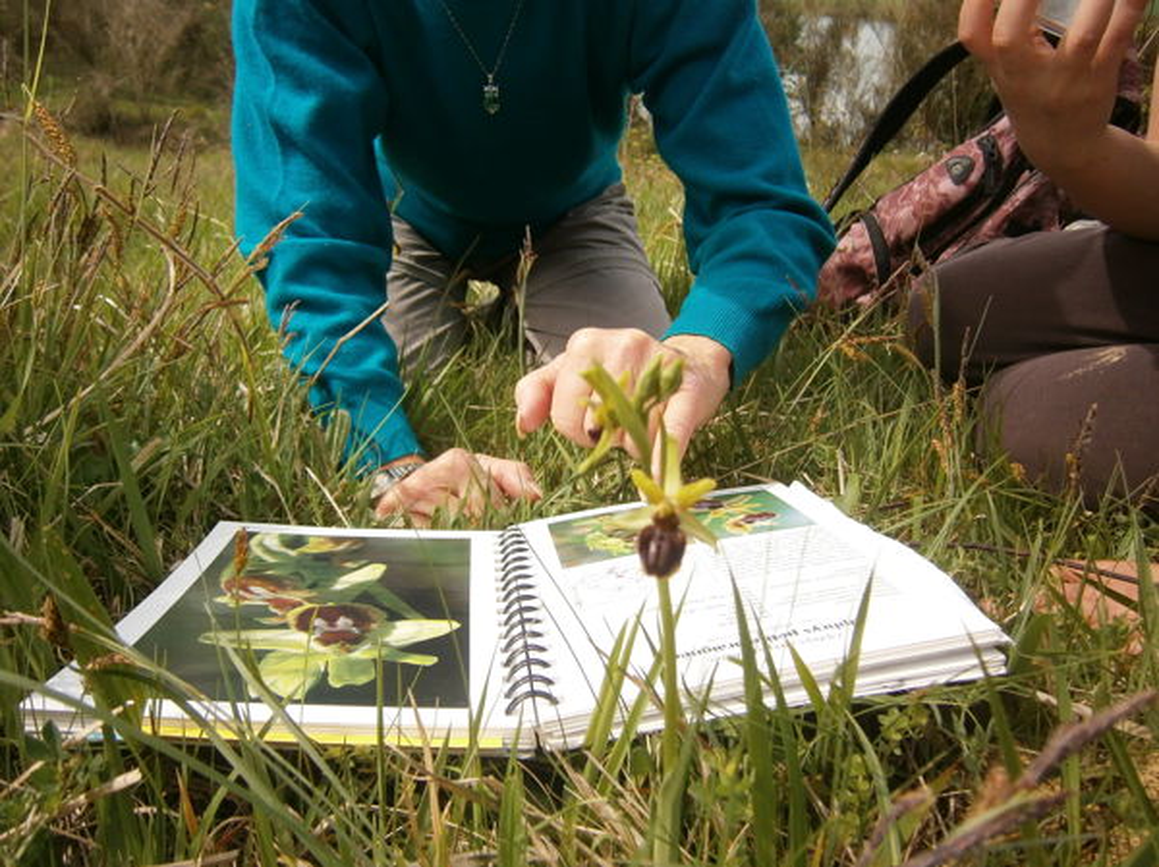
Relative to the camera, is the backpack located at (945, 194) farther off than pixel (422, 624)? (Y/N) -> Y
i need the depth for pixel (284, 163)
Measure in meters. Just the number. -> 1.100
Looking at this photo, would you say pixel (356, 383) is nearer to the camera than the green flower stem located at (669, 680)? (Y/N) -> N
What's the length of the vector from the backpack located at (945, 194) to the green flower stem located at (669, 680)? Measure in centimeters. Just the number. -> 89.6
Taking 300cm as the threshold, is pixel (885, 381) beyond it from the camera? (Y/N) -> N
